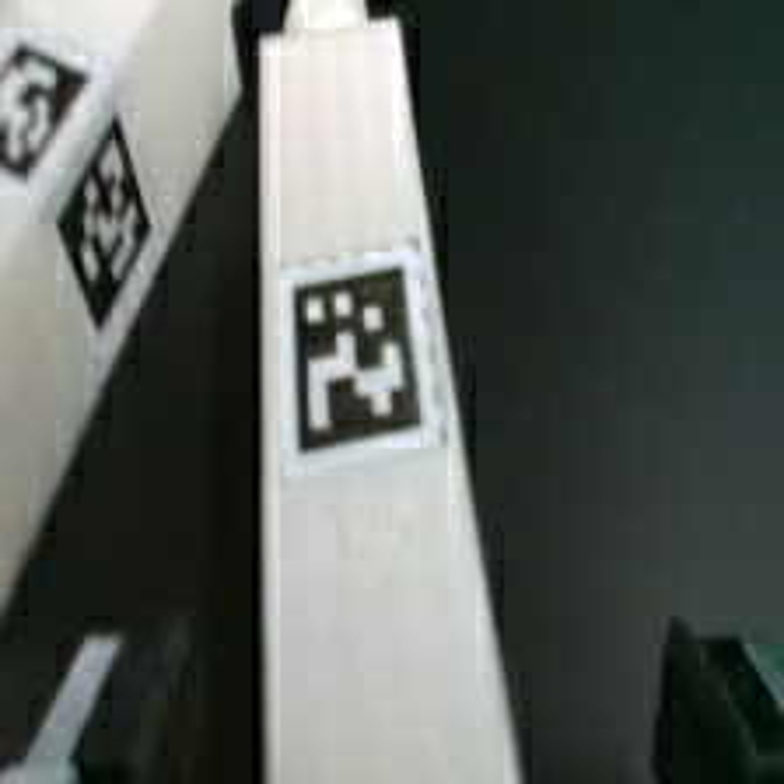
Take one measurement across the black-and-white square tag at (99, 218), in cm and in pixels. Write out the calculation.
True size ≈ 1.9 cm
Endpoints: (66, 201), (144, 242)
Size in pixels = √((144 − 66)² + (242 − 201)²) = 88 px
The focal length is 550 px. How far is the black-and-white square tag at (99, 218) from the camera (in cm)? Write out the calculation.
Distance from the camera = focal length × true size / size in pixels = 550 × 1.9 / 88 = 11.9 cm
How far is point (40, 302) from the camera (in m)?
0.11
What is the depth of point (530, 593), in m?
0.11
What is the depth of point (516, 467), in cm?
11.8
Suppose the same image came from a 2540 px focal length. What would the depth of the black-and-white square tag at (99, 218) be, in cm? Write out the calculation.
Distance from the camera = focal length × true size / size in pixels = 2540 × 1.9 / 88 = 54.8 cm
